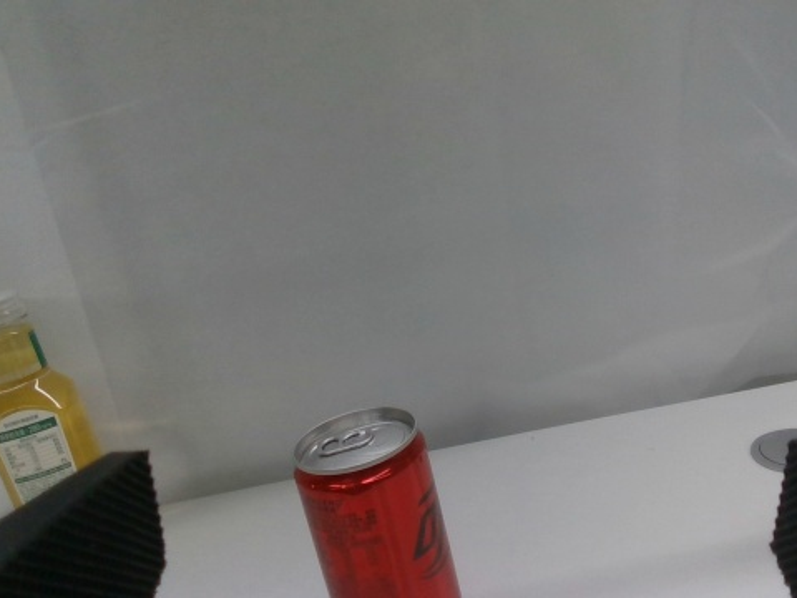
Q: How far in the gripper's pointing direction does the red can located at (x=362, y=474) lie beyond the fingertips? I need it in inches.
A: 6.0 in.
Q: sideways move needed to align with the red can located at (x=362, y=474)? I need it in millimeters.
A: Left 38 mm.
